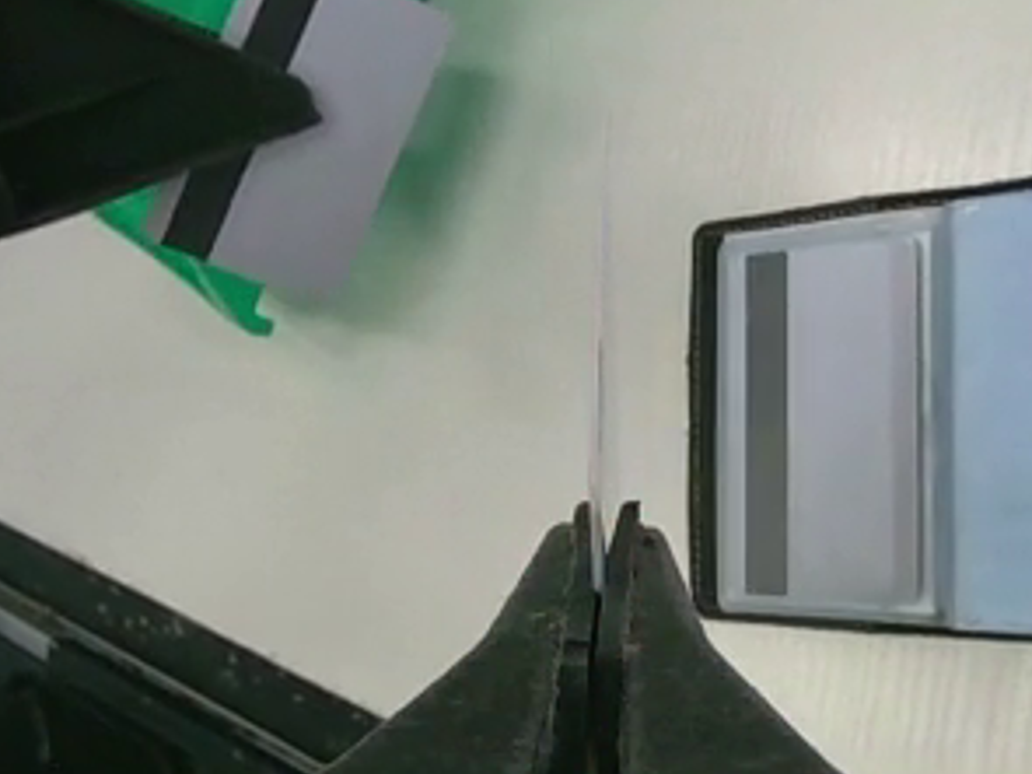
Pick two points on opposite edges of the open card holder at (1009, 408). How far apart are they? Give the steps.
Real size: about 9.8 cm
Edges: (1016, 183), (1016, 635)
Size in the image = 635 - 183 = 452 px
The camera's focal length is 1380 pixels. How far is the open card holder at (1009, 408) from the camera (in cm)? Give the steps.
Depth = focal length * real size / size in the image = 1380 * 9.8 / 452 = 29.9 cm
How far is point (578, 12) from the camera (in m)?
0.40
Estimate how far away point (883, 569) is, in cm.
32.1
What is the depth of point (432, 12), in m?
0.37
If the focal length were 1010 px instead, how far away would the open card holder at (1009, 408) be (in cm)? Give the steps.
Depth = focal length * real size / size in the image = 1010 * 9.8 / 452 = 21.9 cm
